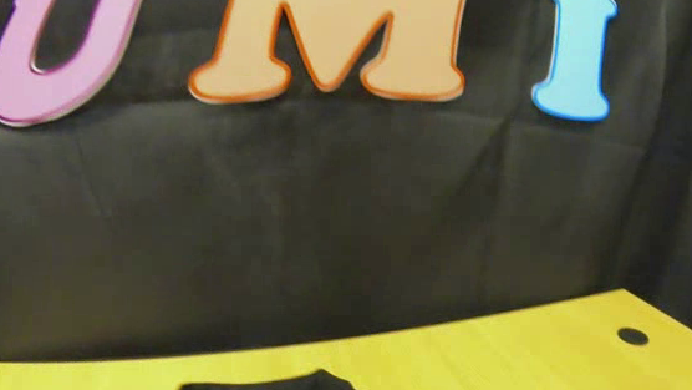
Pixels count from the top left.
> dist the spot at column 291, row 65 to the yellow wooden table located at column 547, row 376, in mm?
484 millimeters.
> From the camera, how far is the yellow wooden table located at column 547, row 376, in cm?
34.0 centimeters.
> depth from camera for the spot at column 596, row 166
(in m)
0.488 meters.
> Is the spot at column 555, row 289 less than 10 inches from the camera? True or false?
False.
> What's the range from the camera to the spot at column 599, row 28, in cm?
42.4 centimeters.
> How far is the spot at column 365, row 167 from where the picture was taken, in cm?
46.8 centimeters.
